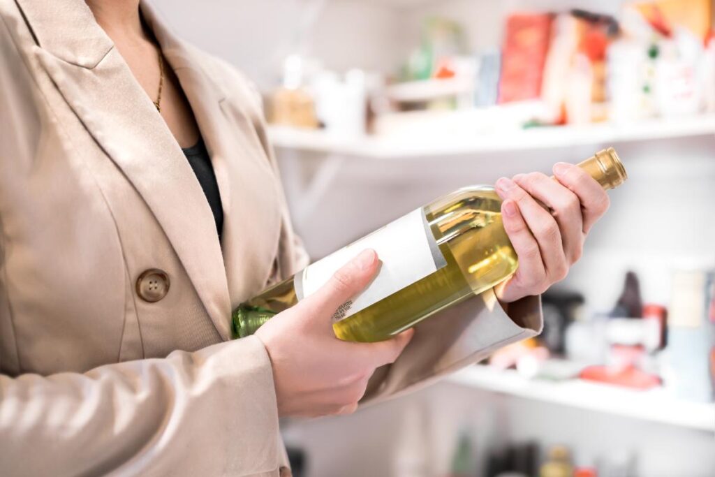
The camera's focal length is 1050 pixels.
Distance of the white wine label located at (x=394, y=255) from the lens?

Approx. 29.5 inches

